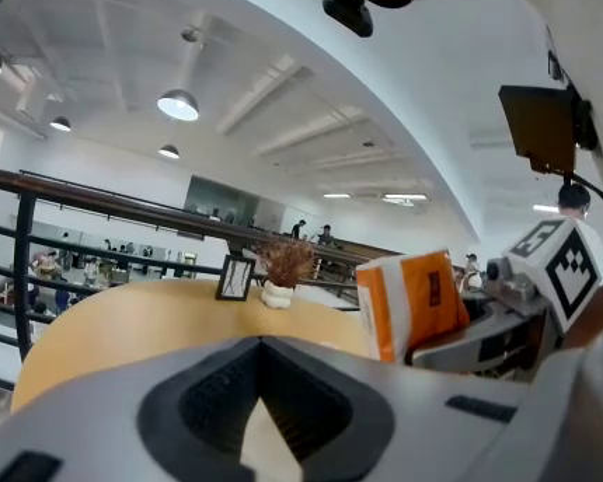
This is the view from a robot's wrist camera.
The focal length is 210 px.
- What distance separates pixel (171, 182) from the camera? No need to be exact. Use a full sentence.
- Pixel (171, 182) has a depth from the camera of 495 cm.
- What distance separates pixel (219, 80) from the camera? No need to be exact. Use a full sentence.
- Pixel (219, 80) has a depth from the camera of 315 cm.
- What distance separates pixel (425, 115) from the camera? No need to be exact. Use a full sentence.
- Pixel (425, 115) has a depth from the camera of 185 cm.
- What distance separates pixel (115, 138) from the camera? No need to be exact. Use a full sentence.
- Pixel (115, 138) has a depth from the camera of 375 cm.
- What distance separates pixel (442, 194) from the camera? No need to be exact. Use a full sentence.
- Pixel (442, 194) has a depth from the camera of 266 cm.
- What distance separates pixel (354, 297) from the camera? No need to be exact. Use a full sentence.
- Pixel (354, 297) has a depth from the camera of 409 cm.
